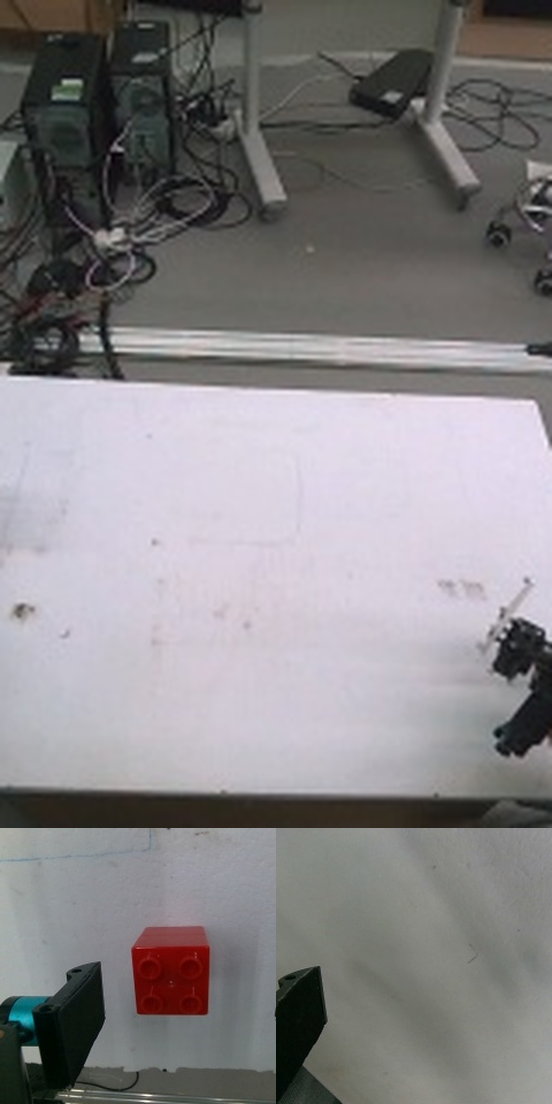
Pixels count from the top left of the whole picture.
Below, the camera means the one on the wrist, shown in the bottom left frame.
The scene depth at the red brick seen at x=170, y=969 is 10.1cm.
The z-distance from the camera to the point at x=160, y=918 is 13.4cm.
The z-distance from the camera to the point at x=110, y=861 is 12.9cm.
Of the point at x=146, y=1018 and the point at x=149, y=982, the one in front from the camera's view is the point at x=149, y=982.
The distance between the lens and the point at x=44, y=964 is 15.7cm.
In camera coordinates, the point at x=91, y=902 has a depth of 13.8cm.
The camera sees the point at x=226, y=1041 at a depth of 15.4cm.
The distance from the point at x=149, y=982 to the red brick seen at x=170, y=969 is 1.0cm.
